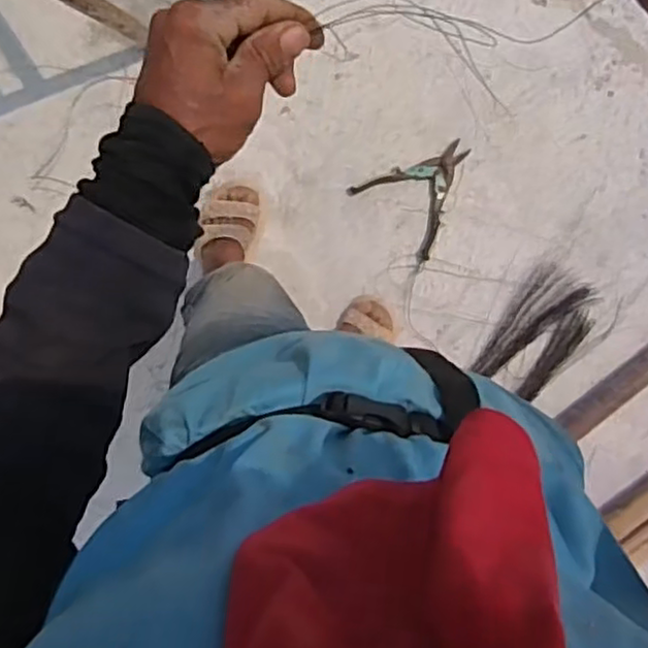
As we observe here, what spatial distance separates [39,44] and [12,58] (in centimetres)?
5.5

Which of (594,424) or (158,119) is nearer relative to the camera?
(158,119)

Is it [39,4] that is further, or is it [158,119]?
[39,4]

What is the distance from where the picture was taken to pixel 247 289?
854 millimetres

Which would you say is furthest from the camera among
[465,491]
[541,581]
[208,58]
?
[208,58]

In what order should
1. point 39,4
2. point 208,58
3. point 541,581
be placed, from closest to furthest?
1. point 541,581
2. point 208,58
3. point 39,4

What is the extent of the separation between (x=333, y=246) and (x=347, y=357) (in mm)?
865

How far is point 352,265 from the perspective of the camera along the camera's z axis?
1.348 meters

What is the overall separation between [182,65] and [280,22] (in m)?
0.070

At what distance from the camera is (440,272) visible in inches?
53.25

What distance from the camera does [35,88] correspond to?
4.460 feet

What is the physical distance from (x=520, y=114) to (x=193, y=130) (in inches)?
46.46

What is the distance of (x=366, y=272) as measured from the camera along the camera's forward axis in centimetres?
135.0

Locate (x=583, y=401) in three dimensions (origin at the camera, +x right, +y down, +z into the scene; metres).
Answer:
(0.514, 0.154, 1.343)

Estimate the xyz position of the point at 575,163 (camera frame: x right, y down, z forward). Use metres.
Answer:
(0.513, -0.325, 1.389)

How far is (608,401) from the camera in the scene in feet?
4.392

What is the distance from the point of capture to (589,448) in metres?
1.337

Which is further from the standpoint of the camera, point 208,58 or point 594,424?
point 594,424

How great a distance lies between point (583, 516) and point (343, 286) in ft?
3.180

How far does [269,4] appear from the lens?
1.299 feet

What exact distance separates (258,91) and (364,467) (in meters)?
0.218

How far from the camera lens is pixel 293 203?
1320mm

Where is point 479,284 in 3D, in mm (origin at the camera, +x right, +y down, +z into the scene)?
(308, -78, 1354)
